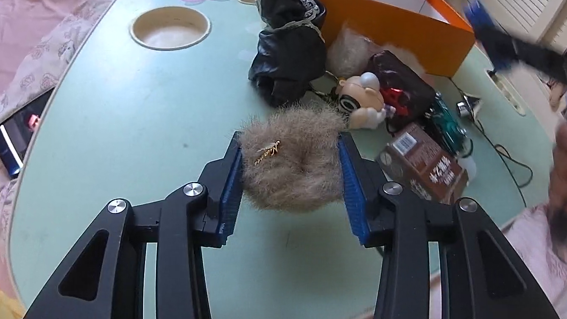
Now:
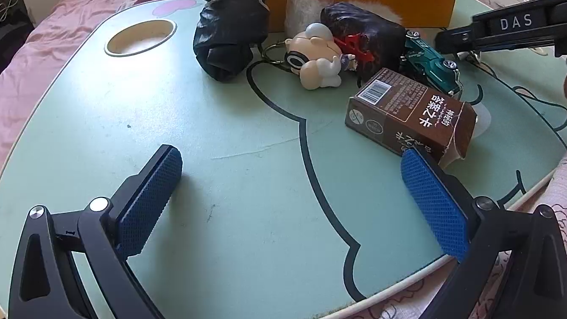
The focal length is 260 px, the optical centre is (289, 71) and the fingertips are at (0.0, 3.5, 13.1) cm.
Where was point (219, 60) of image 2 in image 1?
[282, 92]
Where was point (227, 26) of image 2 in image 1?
[292, 61]
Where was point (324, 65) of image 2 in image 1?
[373, 114]
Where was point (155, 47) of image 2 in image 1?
[191, 46]
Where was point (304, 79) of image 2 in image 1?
[352, 121]
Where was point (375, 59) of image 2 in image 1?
[408, 114]
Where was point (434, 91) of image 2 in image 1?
[444, 153]
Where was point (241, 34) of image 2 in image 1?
[305, 72]
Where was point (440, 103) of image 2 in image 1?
[446, 165]
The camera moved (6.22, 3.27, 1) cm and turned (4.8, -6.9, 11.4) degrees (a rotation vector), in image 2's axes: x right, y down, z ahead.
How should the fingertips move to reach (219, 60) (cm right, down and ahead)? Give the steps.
Same point in image 1: (282, 92)
Lens distortion: small
Corrected for the turn = (282, 92) rotated by (-4.8, 6.9, -11.4) degrees = (320, 112)
Parallax in x = 320 - 219 = 101 px
Pixels from centre = 320 - 289 = 31 px
Depth = (focal length · move right - pixels from centre · move ahead) / parallax = (260 · 6.22 - 31 · 1) / 101 = (1617.2 - 31) / 101 = 1586.2 / 101 = 15.7 cm
Right of the camera = (x - centre x) · depth / focal length = (219 - 289) · 15.7 / 260 = -4.2 cm
Down from the camera = (y - centre y) · depth / focal length = (60 - 71) · 15.7 / 260 = -0.7 cm
Offset = (right, down, depth) - fingertips = (-4.2, -0.7, 15.7) - (0.0, 3.5, 13.1) = (-4.2, -4.2, 2.6) cm
Between the fingers? no
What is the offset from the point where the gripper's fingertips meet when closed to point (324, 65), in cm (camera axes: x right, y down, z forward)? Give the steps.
Same point in image 1: (373, 114)
Lens distortion: small
Corrected for the turn = (373, 114) rotated by (-4.8, 6.9, -11.4) degrees = (420, 117)
Parallax in x = 420 - 324 = 96 px
Pixels from centre = 420 - 289 = 131 px
Depth = (focal length · move right - pixels from centre · move ahead) / parallax = (260 · 6.22 - 131 · 1) / 96 = (1617.2 - 131) / 96 = 1486.2 / 96 = 15.5 cm
Right of the camera = (x - centre x) · depth / focal length = (324 - 289) · 15.5 / 260 = 2.1 cm
Down from the camera = (y - centre y) · depth / focal length = (65 - 71) · 15.5 / 260 = -0.4 cm
Offset = (right, down, depth) - fingertips = (2.1, -0.4, 15.5) - (0.0, 3.5, 13.1) = (2.1, -3.9, 2.4) cm
Between the fingers? no
